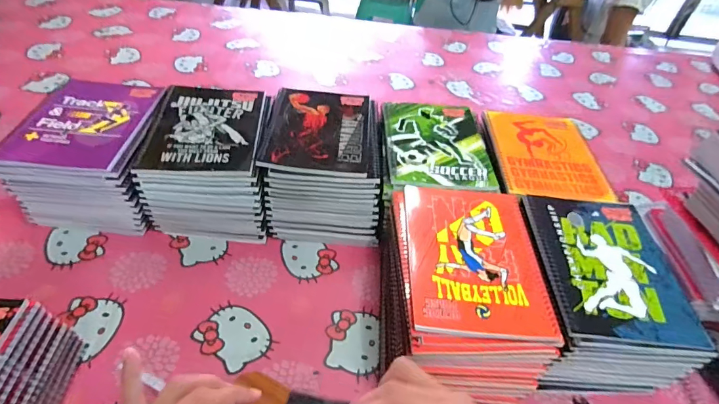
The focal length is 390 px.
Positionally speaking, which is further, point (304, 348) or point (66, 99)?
point (66, 99)

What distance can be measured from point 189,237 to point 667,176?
0.884 m

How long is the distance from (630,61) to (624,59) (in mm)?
21

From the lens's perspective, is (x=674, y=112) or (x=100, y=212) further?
(x=674, y=112)

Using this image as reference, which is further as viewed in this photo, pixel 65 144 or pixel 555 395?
pixel 65 144

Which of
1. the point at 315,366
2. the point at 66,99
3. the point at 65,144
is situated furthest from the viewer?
the point at 66,99

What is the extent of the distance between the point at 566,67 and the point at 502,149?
689mm

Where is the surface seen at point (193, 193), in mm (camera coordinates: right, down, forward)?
(-222, -12, 528)

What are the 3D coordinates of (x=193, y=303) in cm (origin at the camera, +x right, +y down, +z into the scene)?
(-21.1, 12.9, 50.0)

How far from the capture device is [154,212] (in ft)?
1.773

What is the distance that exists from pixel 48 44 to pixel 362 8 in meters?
1.676

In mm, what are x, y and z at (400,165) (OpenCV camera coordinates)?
(57, -51, 547)

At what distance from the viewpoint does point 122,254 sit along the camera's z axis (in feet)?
1.771

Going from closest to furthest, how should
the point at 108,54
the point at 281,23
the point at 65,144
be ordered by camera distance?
the point at 65,144
the point at 108,54
the point at 281,23

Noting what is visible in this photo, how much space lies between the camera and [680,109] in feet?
3.251

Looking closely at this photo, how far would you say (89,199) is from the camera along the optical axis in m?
0.522

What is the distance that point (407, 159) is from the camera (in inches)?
22.02

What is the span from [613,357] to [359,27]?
3.494 feet

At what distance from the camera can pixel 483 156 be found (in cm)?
58.6

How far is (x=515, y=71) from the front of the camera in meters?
1.041

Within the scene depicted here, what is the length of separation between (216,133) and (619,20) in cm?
248.9

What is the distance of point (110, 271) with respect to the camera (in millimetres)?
518

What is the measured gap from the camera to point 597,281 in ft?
1.442
